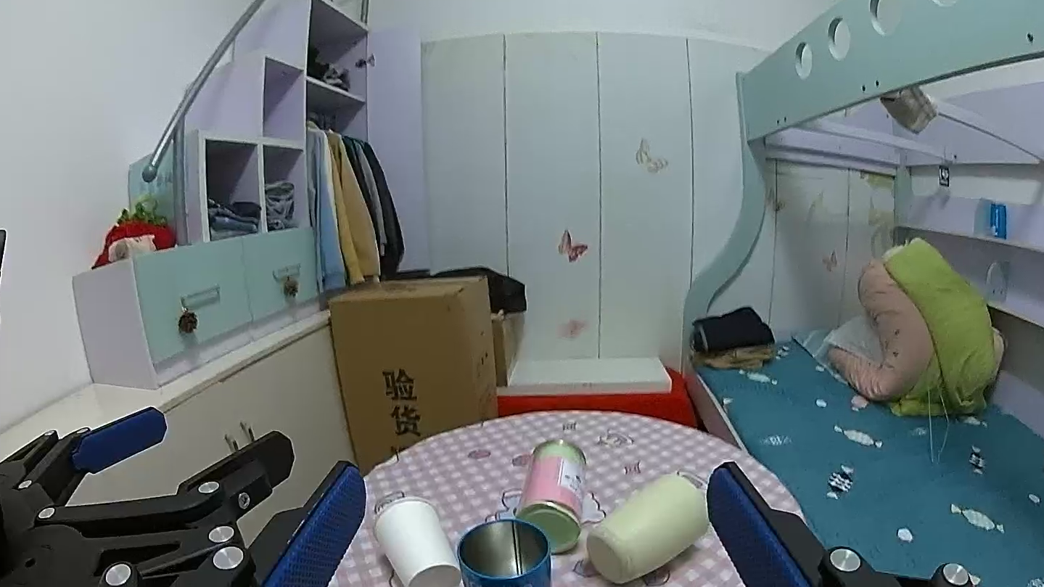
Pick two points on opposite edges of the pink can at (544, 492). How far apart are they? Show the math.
Real size ≈ 6.3 cm
Opposite edges: (522, 486), (582, 504)
Size in pixels = sqrt((582 - 522)^2 + (504 - 486)^2) = 63 px
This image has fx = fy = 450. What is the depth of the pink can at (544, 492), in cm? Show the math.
Distance = focal length * real size / size in pixels = 450 * 6.3 / 63 = 45.0 cm
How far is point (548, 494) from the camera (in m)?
0.42
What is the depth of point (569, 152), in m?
1.72
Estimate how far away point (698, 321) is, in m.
1.72
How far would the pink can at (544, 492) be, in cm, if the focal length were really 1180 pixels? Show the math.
Distance = focal length * real size / size in pixels = 1180 * 6.3 / 63 = 118.0 cm
